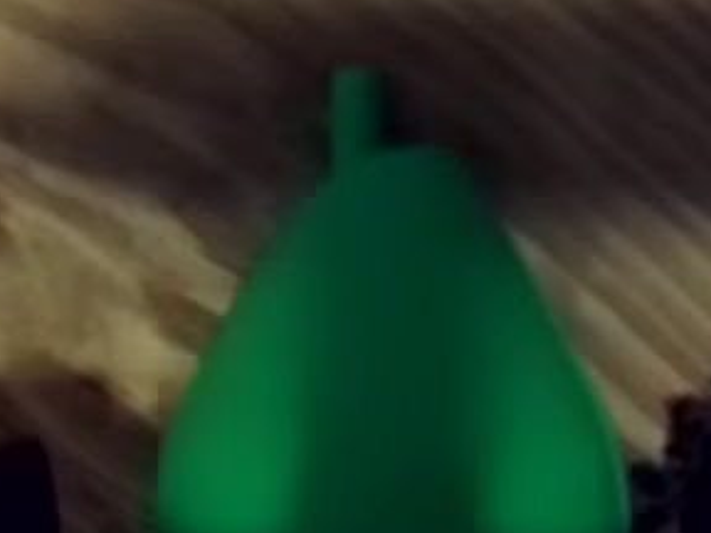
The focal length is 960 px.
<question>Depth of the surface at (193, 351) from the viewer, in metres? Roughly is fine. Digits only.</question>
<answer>0.18</answer>
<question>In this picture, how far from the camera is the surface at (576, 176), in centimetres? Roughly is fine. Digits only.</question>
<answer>15</answer>
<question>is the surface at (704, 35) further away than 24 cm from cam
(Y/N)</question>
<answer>N</answer>
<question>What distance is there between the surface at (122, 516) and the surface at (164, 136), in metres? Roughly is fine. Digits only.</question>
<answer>0.08</answer>
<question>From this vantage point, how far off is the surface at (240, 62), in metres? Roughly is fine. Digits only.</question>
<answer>0.16</answer>
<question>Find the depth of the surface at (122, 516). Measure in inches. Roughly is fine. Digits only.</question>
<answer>7</answer>
